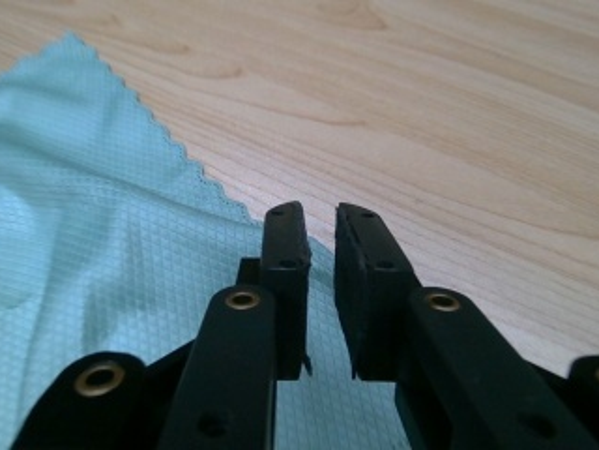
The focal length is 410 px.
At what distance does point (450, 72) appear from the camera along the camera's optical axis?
190 millimetres

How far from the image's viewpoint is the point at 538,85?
0.185 metres

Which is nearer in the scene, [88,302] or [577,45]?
[88,302]

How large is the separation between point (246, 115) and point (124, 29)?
94mm

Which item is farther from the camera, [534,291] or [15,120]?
[15,120]

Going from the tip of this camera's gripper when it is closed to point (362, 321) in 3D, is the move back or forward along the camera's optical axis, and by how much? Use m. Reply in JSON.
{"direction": "back", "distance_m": 0.035}

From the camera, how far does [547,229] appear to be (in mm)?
153

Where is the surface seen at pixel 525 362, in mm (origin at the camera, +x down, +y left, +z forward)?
(19, -31, 57)

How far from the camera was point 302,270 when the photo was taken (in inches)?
3.07

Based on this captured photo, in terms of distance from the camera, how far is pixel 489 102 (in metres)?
0.182

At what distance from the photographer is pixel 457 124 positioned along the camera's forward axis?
176mm

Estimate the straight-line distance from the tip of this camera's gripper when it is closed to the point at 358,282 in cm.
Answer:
3.2

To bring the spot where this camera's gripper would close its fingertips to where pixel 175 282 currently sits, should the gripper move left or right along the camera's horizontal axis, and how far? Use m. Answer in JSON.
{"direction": "left", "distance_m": 0.049}

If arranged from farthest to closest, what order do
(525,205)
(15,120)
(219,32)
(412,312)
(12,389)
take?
(219,32) > (15,120) > (525,205) > (12,389) > (412,312)

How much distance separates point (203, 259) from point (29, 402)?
2.76 inches

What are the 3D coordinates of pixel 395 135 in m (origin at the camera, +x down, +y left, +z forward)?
(-0.038, -0.041, 0.174)

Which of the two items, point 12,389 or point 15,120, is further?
point 15,120

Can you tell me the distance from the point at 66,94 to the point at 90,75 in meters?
0.015

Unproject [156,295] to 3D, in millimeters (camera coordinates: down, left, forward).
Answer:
(25, 51, 142)

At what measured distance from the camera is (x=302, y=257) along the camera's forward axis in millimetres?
82

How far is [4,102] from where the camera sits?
0.191 meters

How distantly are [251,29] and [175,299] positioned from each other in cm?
14.6

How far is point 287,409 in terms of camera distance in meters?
0.107

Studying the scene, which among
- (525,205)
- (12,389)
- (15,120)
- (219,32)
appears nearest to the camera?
(12,389)

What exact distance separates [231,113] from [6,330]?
12.2 cm

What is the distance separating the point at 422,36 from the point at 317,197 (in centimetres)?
10.6

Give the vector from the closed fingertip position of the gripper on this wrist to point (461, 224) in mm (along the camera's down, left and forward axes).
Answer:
(-7, -56, 42)
